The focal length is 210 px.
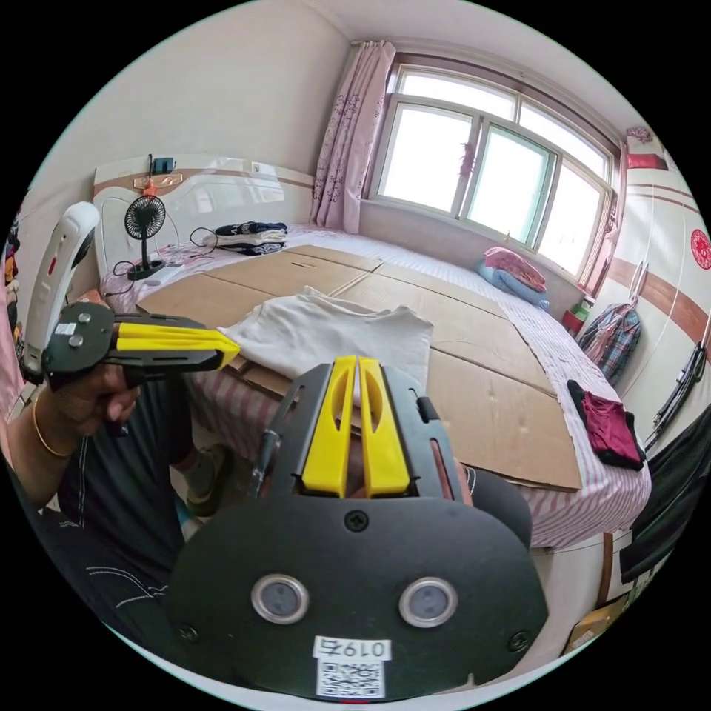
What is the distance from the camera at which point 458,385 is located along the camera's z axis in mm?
428

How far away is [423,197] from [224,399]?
301.6cm

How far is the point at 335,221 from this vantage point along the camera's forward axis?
7.548 feet

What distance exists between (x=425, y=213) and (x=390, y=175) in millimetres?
785

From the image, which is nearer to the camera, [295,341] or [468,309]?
[295,341]

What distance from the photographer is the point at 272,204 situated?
1602 mm

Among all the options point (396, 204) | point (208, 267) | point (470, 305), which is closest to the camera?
point (208, 267)

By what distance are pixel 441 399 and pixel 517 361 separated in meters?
0.41

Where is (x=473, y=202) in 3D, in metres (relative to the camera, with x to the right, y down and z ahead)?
(1.483, -2.012, 1.935)

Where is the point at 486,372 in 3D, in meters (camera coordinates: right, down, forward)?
(0.340, 0.030, 0.485)

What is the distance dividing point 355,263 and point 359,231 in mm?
1673

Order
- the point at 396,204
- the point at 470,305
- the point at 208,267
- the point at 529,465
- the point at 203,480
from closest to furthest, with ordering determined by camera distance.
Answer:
1. the point at 529,465
2. the point at 203,480
3. the point at 208,267
4. the point at 470,305
5. the point at 396,204

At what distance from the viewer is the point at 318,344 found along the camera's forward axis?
42.9 cm

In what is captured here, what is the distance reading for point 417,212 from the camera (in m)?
2.05

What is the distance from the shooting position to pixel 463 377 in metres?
0.45

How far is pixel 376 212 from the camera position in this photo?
7.187 feet

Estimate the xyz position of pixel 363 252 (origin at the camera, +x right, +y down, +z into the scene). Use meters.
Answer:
(0.048, -0.855, 1.503)

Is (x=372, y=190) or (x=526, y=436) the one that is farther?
(x=372, y=190)

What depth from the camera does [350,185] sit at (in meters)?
1.94

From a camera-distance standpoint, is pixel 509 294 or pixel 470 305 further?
pixel 509 294

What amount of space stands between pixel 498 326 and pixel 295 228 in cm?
205.7

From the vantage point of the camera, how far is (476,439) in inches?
12.67

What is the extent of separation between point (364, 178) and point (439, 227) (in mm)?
1142
